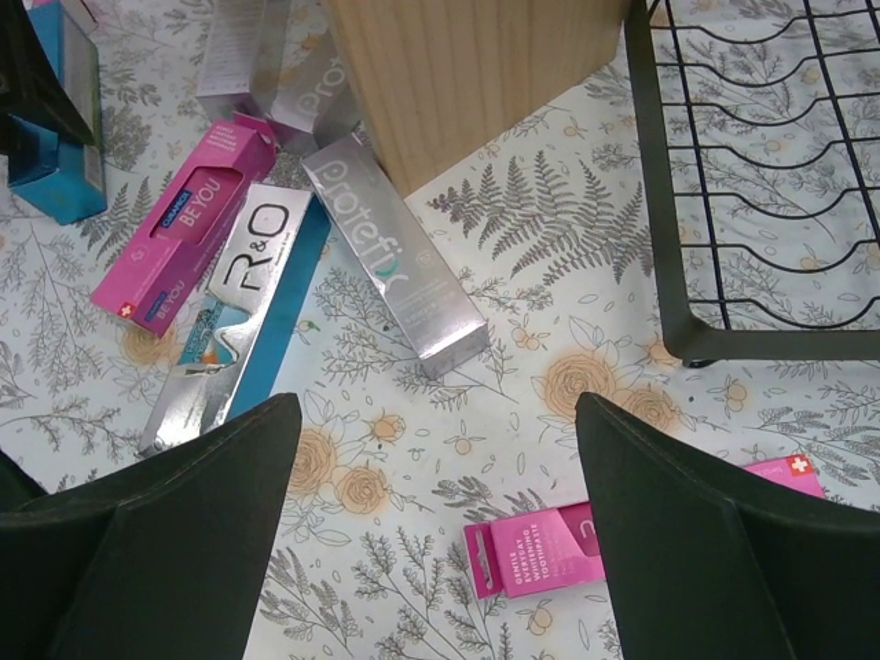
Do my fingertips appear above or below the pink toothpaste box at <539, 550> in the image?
Above.
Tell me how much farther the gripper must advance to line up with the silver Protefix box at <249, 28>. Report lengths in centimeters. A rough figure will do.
37 cm.
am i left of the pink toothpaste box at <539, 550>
Yes.
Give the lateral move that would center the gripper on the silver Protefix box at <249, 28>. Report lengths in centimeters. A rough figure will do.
Left by 15 cm.
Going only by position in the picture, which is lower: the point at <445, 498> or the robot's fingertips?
The point at <445, 498>.
